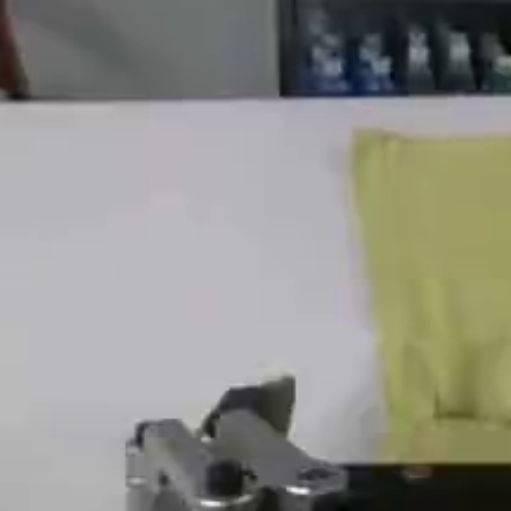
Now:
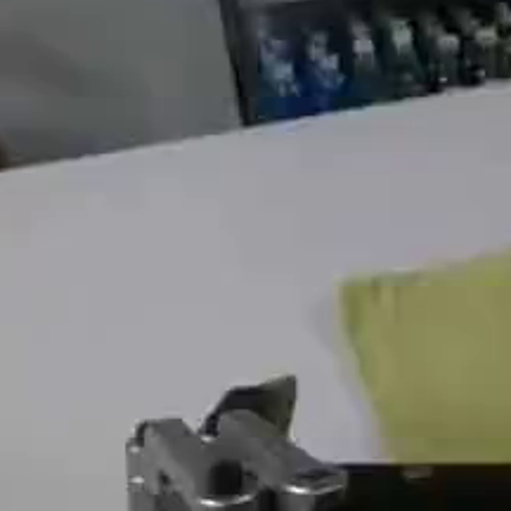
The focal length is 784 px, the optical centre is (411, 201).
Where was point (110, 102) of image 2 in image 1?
[154, 77]
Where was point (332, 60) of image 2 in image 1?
[384, 64]
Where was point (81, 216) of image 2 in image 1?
[75, 161]
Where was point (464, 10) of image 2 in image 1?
out of view
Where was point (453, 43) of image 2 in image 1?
out of view
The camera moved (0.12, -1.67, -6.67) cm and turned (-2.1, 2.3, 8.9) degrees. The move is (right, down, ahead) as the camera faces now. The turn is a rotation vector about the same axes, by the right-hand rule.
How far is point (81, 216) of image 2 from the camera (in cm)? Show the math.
Match in image 1: (75, 161)
Lens distortion: small
Corrected for the turn = (75, 161) rotated by (2.1, -2.3, -8.9) degrees = (32, 187)
Shift in x = 32 - 81 = -49 px
Pixels from centre = 32 - 411 = -379 px
Depth = (focal length · move right - pixels from centre · move ahead) / shift = (784 · 0.12 - (-379) · (-6.67)) / (-49) = (94.08 - 2527.93) / (-49) = -2433.85 / (-49) = 49.7 cm
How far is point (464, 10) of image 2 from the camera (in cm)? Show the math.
Match in image 1: out of view, so can't triangulate
Depth by eye ≈ 149.3 cm
